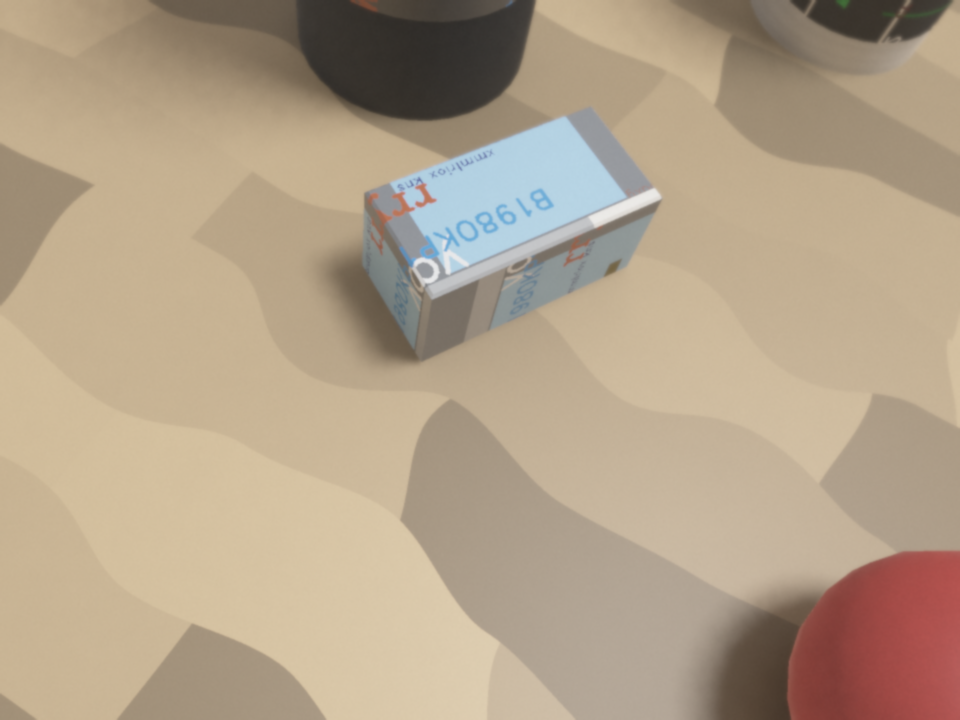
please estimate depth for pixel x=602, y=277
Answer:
From the lens, pixel x=602, y=277 is about 0.256 m away.
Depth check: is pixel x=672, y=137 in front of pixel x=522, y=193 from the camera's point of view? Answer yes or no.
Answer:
no
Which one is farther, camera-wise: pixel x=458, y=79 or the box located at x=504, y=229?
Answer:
For pixel x=458, y=79 versus the box located at x=504, y=229, the deeper object is pixel x=458, y=79.
